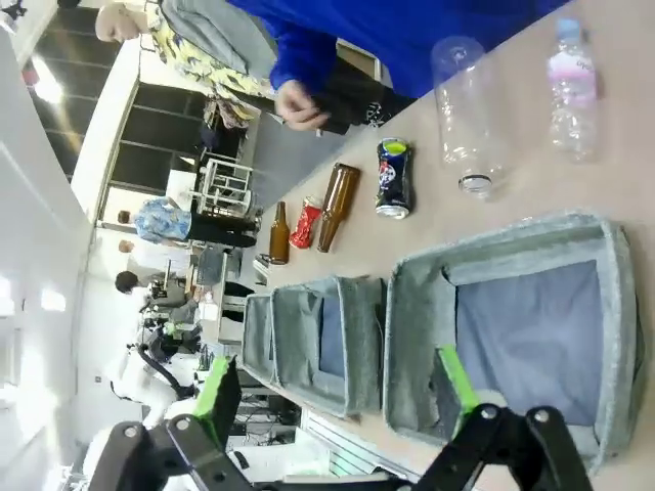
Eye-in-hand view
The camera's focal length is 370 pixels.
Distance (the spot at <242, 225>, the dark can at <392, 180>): 4.405 meters
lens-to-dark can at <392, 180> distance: 0.572 meters
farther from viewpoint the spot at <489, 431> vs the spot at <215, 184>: The spot at <215, 184>
